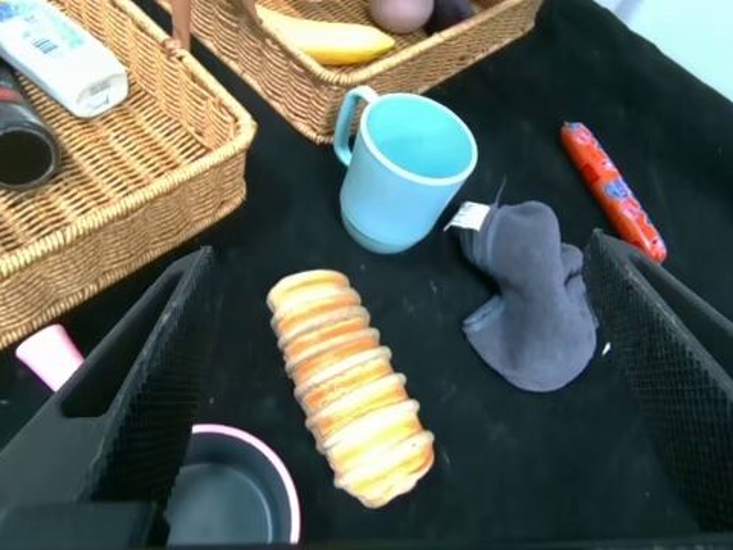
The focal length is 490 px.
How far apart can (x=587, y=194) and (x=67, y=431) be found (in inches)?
19.45

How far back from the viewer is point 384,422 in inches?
10.78

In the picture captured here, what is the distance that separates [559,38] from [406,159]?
39.3 cm

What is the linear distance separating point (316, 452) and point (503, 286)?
0.586 ft

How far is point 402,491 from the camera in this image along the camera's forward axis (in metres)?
0.267

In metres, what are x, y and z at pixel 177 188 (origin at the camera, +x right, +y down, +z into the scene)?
(-0.113, -0.052, 0.295)

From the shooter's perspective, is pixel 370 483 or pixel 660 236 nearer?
pixel 370 483

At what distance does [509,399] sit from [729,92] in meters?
0.599

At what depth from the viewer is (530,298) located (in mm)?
343

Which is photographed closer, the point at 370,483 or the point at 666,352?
the point at 666,352

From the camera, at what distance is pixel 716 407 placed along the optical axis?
0.078m

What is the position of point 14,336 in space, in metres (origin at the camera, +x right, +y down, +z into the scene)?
(-0.200, 0.035, 0.276)

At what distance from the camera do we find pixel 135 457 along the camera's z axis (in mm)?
74

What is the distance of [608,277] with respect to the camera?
0.112 metres

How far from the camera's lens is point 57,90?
0.340 m

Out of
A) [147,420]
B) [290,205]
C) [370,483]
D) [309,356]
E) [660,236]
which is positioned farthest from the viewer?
[660,236]

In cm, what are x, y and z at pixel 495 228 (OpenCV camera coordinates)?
(9.6, -3.5, 36.9)

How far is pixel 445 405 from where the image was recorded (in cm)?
32.8

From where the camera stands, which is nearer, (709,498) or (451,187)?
(709,498)

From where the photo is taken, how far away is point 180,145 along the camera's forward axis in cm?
37.5

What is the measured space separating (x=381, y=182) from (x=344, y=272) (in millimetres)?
78

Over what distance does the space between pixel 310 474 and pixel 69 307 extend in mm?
177

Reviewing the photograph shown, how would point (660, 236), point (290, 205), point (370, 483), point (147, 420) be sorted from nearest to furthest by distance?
point (147, 420) → point (370, 483) → point (290, 205) → point (660, 236)
